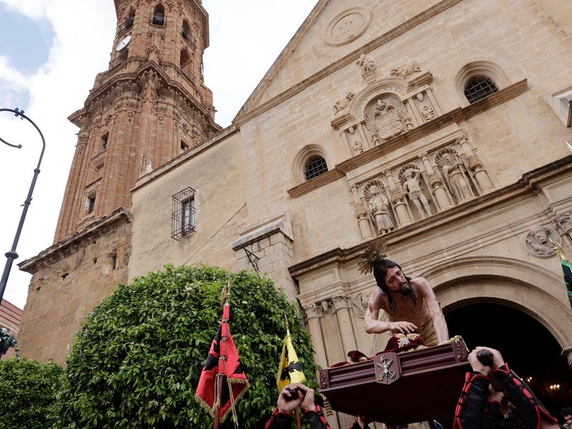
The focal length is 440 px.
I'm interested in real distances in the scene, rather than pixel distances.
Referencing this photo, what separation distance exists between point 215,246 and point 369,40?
7.85m

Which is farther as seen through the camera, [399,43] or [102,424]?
[399,43]

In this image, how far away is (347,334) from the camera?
9156 mm

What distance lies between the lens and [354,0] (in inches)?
577

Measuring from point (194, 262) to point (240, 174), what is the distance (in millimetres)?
3203

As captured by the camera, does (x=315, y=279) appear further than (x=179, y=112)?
No

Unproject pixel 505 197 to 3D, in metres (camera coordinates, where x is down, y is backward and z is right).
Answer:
(-0.34, -8.91, 4.47)

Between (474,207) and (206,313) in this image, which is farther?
(474,207)

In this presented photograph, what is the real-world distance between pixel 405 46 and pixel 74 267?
14611 millimetres

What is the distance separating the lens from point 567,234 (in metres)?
7.93

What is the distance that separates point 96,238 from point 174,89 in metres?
13.2

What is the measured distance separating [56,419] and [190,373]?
3085 millimetres

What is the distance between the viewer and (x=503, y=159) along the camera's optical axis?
9684 mm

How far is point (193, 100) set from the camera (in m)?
28.9

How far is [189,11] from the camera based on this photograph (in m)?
34.8

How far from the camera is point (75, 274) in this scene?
1712 cm

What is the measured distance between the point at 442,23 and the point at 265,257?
8.21m

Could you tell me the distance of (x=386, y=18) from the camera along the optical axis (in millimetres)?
13566

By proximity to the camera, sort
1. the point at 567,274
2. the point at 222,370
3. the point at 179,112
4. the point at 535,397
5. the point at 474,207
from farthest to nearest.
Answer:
the point at 179,112 → the point at 474,207 → the point at 567,274 → the point at 222,370 → the point at 535,397

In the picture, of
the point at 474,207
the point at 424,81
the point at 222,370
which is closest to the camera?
the point at 222,370

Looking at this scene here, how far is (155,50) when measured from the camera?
28.4 meters

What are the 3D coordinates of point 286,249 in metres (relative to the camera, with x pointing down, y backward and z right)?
(0.90, -11.01, 0.01)

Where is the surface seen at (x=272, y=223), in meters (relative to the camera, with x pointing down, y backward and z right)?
(0.25, -11.32, -0.35)
